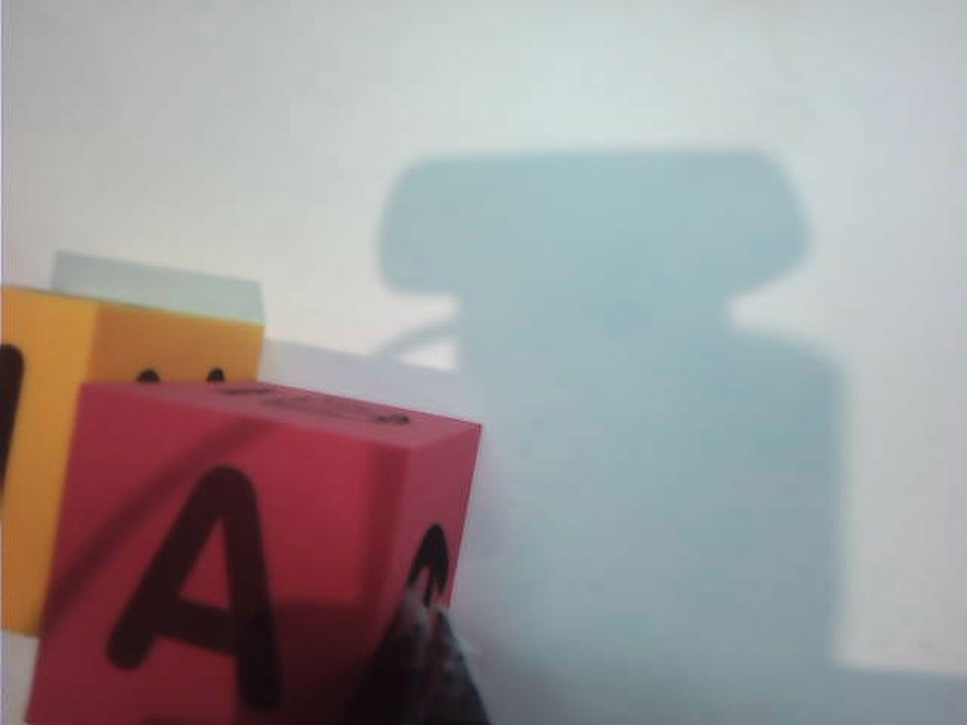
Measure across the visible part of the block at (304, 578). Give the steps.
Real span ≈ 6.4 cm
Endpoints: (58, 539), (446, 601)
Apparent span = sqrt((446 - 58)^2 + (601 - 539)^2) = 393 px
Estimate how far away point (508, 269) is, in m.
0.141
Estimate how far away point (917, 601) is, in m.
0.127
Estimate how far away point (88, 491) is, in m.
0.097
